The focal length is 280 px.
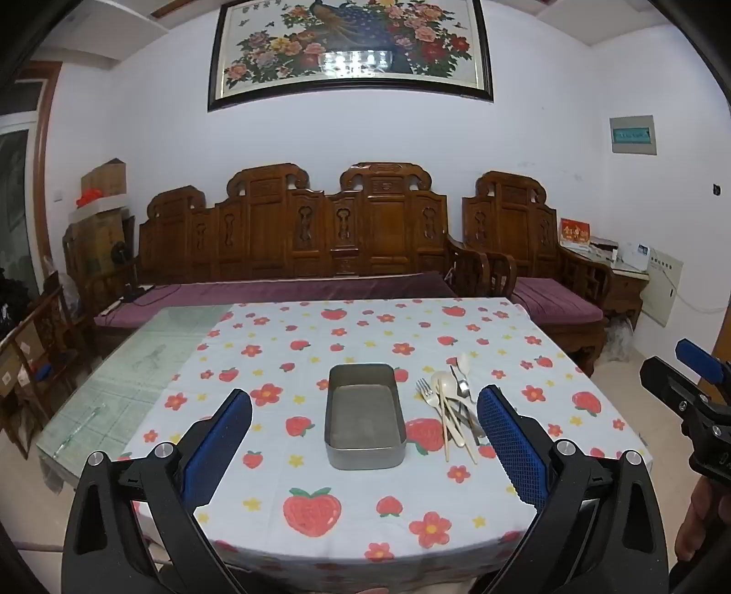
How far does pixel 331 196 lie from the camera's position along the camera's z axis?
150.7 centimetres

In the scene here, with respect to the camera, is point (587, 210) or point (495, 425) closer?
point (495, 425)

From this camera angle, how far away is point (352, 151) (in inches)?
56.58

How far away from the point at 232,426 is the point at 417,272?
5.087ft

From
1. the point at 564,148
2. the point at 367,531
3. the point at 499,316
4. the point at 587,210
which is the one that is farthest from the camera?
the point at 587,210

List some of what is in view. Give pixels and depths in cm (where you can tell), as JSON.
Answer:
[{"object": "carved wooden sofa", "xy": [293, 242], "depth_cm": 154.8}, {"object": "strawberry-print tablecloth", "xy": [319, 346], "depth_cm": 70.4}, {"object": "empty grey metal tin", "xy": [366, 415], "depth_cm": 48.6}, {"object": "glass tabletop", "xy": [137, 365]}]

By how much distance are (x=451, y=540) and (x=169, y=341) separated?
2.880ft

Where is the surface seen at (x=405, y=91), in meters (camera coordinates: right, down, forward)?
(0.243, -1.297, 1.278)

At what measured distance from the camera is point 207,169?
1435 millimetres

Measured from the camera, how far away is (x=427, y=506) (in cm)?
31.4

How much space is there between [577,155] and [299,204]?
1.967m

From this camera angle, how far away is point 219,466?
0.075m

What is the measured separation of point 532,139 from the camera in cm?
134.4

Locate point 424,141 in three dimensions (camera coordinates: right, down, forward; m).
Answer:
(0.347, -0.990, 1.408)

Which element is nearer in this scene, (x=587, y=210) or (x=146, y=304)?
(x=146, y=304)

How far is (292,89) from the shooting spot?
1.252 meters

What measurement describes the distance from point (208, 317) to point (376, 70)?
5.275 ft

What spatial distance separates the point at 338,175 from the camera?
1.493 meters
